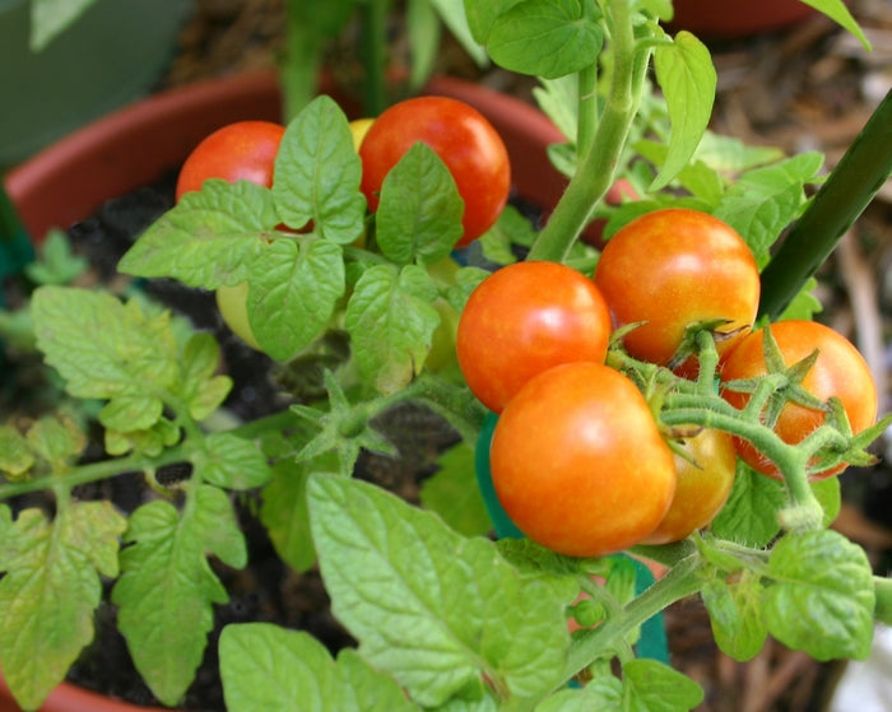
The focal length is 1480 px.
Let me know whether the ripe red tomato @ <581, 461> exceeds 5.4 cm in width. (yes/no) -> no
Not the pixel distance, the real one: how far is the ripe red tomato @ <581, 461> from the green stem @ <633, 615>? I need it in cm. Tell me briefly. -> It's about 3.3 cm.
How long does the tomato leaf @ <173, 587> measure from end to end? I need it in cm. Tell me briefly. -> That's around 4.5 cm.
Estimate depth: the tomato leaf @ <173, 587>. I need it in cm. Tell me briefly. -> It's 30.9 cm away.
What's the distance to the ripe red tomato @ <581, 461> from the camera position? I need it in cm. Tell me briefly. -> About 24.4 cm.
